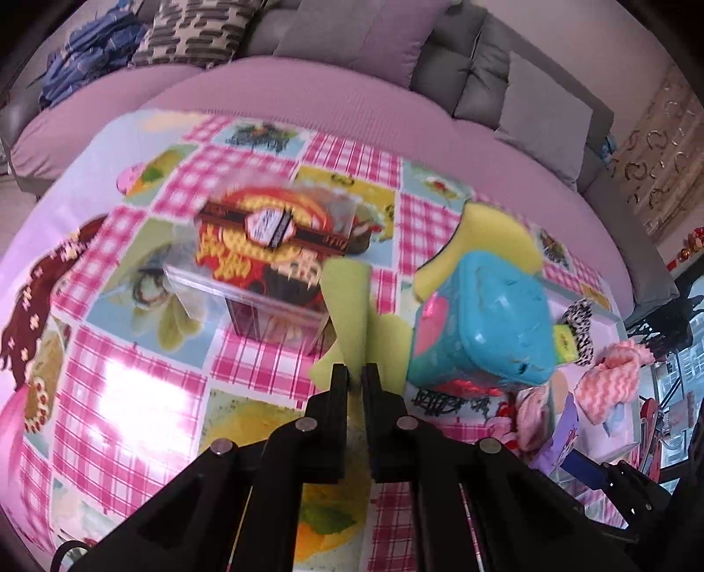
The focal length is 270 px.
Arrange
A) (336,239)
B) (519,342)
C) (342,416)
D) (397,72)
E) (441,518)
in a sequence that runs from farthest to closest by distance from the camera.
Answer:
(397,72) > (336,239) > (519,342) > (342,416) > (441,518)

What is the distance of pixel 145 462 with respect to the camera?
11.2 cm

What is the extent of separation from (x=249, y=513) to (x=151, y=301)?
0.180 m

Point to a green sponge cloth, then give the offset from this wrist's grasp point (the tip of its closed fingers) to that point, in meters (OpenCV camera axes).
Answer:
(348, 303), offset (-0.001, -0.035, 0.009)

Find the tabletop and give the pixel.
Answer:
[132, 387]

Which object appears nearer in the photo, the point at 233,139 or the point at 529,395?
the point at 529,395

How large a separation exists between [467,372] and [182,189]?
290mm

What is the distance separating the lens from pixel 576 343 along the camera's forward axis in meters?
0.235

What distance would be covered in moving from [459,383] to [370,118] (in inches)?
18.68

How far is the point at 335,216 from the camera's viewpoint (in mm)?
169

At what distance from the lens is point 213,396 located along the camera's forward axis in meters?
0.148

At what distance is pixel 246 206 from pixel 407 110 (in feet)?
1.821

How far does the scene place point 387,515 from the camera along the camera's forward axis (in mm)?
140

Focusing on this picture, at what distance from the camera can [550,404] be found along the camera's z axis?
0.185m

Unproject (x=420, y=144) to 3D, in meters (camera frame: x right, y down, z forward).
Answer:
(0.128, -0.291, 0.421)

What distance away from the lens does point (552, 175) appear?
0.645 meters

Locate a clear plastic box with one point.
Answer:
[269, 259]

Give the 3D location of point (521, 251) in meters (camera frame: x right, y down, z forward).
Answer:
(0.123, -0.037, 0.164)

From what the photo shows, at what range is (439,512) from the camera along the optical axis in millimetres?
45

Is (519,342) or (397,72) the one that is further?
(397,72)
